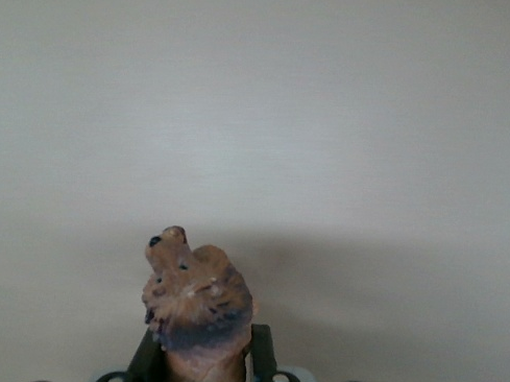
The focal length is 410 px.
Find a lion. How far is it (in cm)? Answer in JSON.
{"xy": [197, 307], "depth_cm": 11.8}
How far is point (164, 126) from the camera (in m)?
0.24
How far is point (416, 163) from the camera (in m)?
0.23
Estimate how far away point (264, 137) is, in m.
0.23
